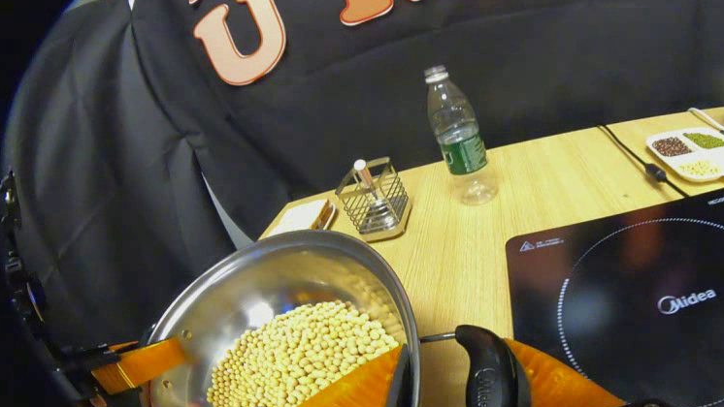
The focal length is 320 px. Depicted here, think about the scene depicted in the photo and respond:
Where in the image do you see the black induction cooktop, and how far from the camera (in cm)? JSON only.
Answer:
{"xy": [676, 308], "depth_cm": 11.5}

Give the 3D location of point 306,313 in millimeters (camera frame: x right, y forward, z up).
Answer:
(-54, 257, -107)

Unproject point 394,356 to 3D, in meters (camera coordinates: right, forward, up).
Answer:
(0.010, 0.126, -0.079)

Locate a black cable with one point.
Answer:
[634,158]

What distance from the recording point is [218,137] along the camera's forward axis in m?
0.734

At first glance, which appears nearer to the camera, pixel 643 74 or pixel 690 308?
pixel 690 308

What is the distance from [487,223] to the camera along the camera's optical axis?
37.4cm

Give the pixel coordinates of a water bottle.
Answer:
[458, 134]

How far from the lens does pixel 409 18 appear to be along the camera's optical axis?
492mm

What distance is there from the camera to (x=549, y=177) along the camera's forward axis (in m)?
0.390

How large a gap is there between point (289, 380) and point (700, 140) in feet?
2.026

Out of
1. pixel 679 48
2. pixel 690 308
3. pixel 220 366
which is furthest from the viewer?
pixel 679 48

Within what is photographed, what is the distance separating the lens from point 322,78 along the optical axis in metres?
0.615

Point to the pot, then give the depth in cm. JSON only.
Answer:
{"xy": [254, 289], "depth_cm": 28.4}

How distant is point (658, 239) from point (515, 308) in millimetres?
147

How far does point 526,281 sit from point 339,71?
571mm

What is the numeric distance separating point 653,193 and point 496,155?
308mm

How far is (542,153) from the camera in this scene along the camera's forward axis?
459mm

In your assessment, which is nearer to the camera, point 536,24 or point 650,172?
point 650,172

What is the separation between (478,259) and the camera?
0.327 m

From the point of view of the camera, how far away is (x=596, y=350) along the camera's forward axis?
0.443 ft
